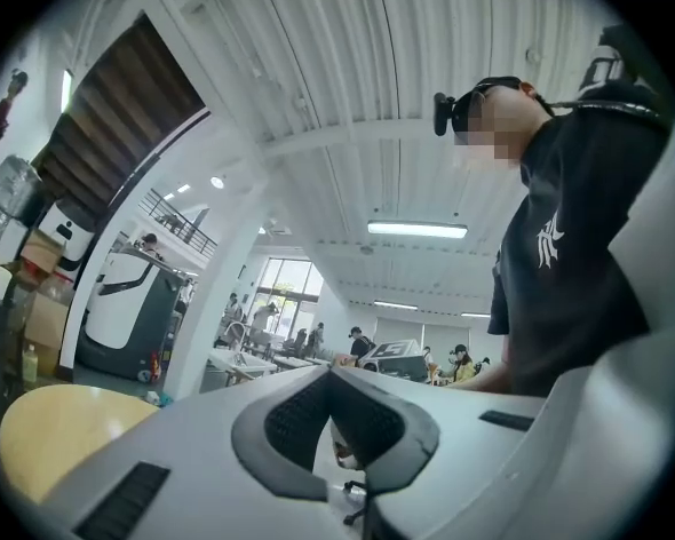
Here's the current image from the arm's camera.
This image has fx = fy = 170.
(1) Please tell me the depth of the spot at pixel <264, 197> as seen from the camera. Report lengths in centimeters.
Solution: 171.1
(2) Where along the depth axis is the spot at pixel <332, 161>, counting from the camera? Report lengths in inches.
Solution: 68.9
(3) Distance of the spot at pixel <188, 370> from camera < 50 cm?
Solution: no
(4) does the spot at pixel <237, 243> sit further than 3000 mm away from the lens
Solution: no
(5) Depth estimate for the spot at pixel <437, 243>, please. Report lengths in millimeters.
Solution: 2525
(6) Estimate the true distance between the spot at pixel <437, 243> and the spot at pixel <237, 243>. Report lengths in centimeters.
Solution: 271.8
